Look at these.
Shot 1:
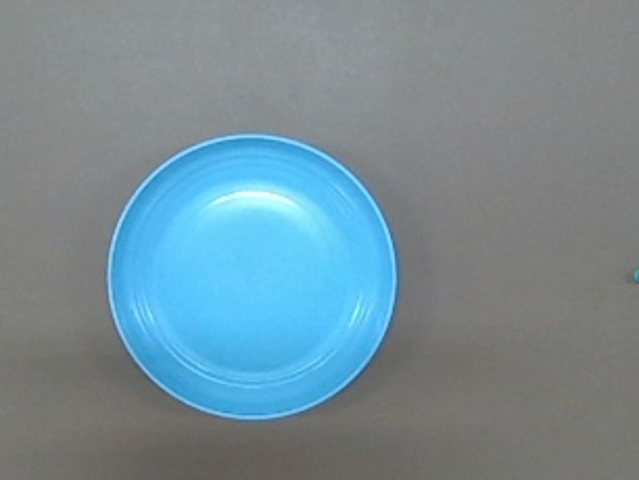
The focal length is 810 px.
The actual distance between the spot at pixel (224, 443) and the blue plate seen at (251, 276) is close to thirteen centimetres.
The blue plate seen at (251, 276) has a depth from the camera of fifty-seven centimetres.
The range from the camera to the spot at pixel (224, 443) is fifty-eight centimetres.
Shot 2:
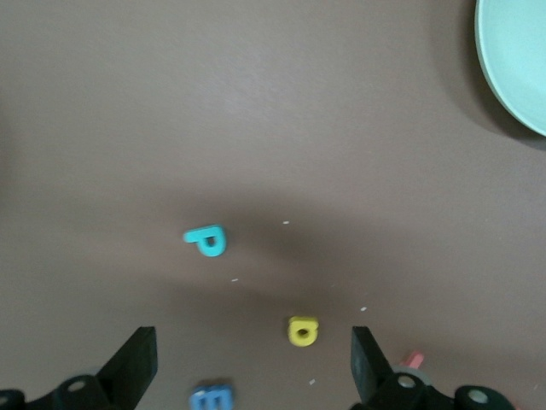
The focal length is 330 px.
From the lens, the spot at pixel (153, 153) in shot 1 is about fifty-six centimetres away.
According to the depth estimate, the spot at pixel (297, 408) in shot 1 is fifty-six centimetres from the camera.
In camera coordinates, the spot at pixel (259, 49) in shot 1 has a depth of fifty-six centimetres.
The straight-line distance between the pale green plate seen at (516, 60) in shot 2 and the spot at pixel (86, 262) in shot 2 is forty centimetres.
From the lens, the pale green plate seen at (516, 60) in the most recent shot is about twenty-six centimetres away.
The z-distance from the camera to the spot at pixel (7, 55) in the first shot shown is fifty-five centimetres.
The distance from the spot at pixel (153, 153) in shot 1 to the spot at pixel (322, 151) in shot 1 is twelve centimetres.
